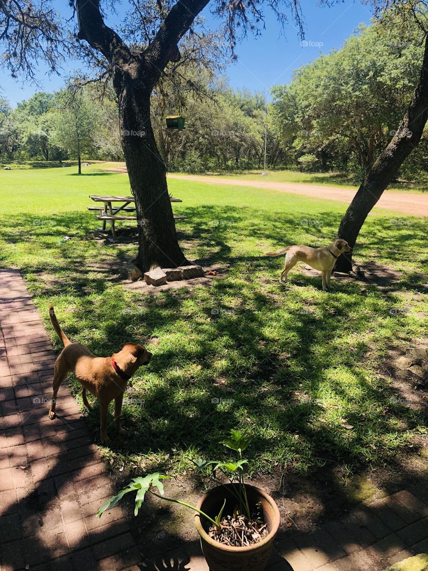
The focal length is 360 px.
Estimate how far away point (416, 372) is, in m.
4.062
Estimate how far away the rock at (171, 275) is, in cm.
692.2
